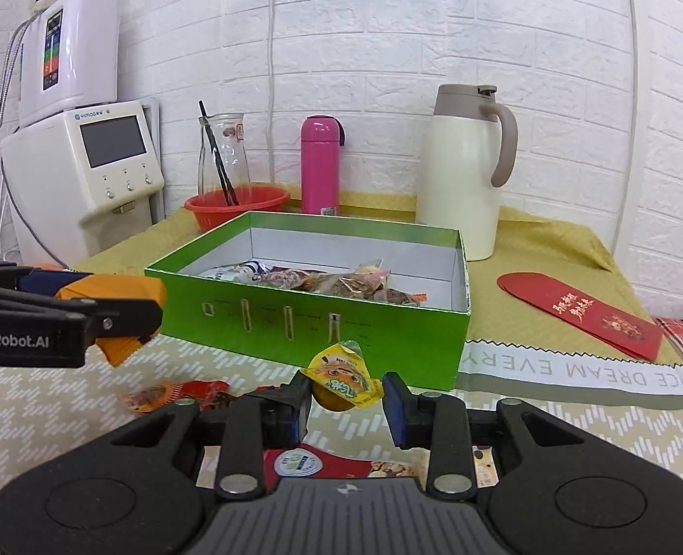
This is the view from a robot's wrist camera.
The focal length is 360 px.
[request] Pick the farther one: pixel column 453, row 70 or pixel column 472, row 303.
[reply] Pixel column 453, row 70.
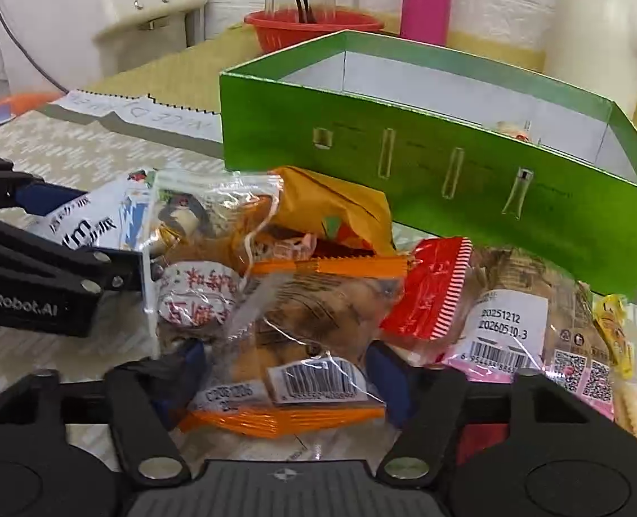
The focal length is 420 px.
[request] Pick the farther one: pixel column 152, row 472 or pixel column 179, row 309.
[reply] Pixel column 179, row 309.
